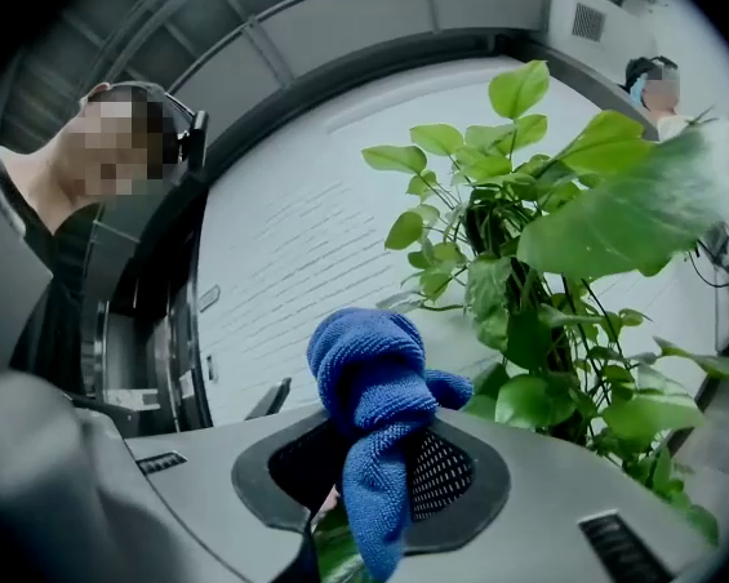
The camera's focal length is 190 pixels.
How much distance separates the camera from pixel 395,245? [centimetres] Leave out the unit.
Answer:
48.9
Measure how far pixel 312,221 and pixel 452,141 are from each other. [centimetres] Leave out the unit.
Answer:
81.8
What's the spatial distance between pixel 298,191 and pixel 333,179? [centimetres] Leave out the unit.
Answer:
24.2
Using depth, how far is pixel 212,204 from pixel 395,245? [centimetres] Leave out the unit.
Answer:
207.1
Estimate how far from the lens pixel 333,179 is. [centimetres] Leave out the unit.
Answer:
106.6
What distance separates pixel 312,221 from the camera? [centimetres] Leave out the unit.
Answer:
102.3
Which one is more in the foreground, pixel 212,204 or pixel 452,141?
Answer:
pixel 452,141
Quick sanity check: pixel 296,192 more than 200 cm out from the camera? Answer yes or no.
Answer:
no
